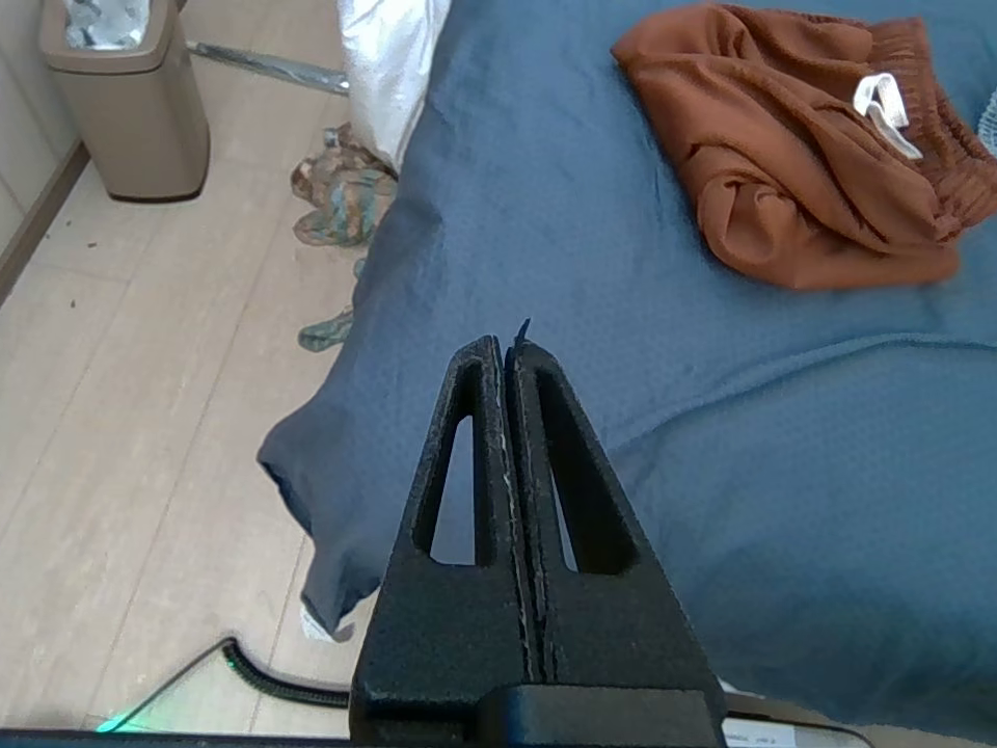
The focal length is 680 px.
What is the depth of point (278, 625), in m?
0.865
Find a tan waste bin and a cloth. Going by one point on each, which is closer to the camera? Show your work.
Tan waste bin: at (130, 89), depth ≈ 89.4 cm
Cloth: at (789, 237), depth ≈ 40.8 cm
Depths: 40.8 < 89.4
Closer to the camera: cloth
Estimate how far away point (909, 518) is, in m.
0.357
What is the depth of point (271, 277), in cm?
107.0
